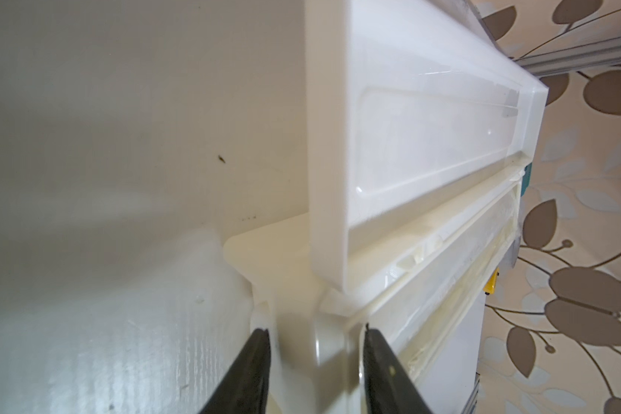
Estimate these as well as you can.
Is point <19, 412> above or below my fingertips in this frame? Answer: below
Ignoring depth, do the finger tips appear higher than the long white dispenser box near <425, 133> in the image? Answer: no
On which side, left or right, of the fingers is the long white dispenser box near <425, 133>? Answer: right
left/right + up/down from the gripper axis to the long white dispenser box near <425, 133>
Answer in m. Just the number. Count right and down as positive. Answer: [0.05, -0.06]
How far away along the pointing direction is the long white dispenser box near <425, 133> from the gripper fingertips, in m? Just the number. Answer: 0.04
